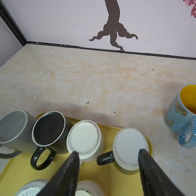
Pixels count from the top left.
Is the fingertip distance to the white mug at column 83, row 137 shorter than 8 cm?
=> No
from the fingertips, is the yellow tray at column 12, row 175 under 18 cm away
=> No
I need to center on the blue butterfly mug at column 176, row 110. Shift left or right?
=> Right
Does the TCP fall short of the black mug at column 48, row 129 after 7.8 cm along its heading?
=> Yes
